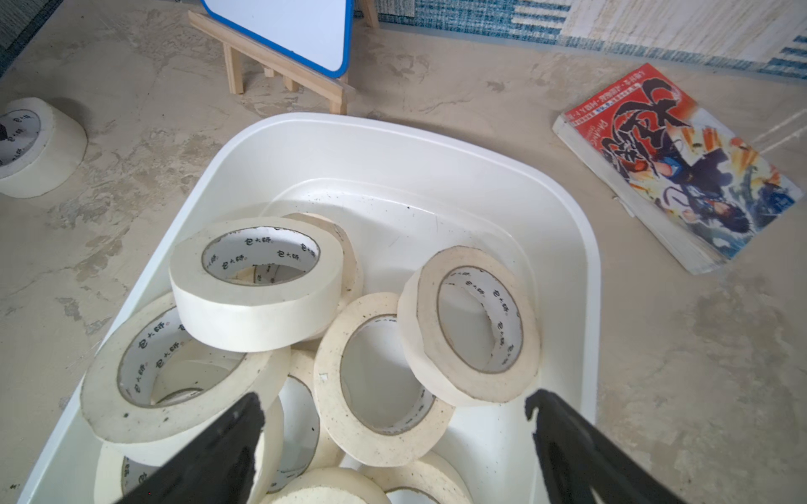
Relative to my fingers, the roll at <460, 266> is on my right.
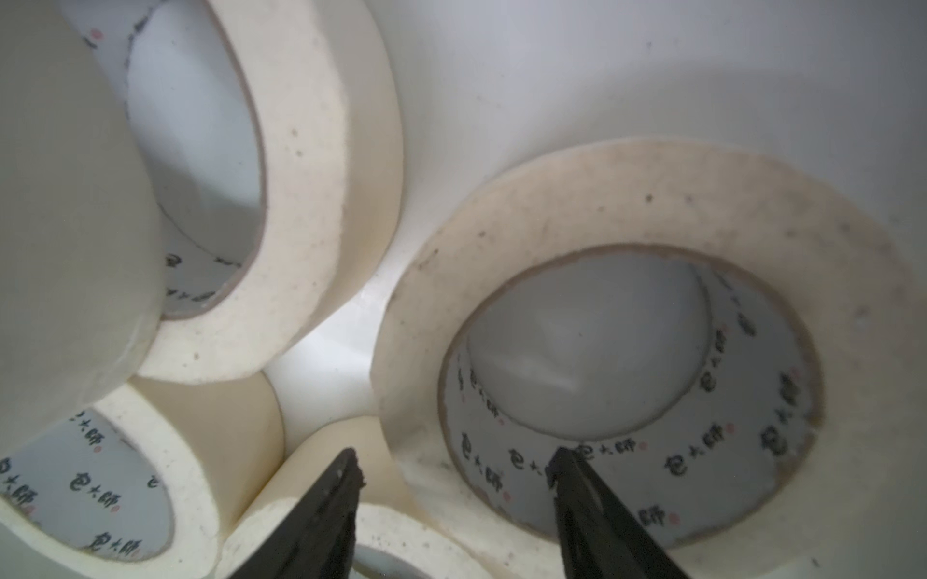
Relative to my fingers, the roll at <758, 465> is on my right.
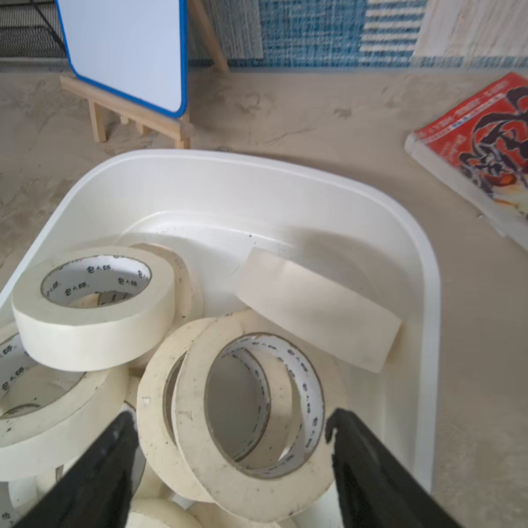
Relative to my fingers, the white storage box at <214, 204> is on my left.
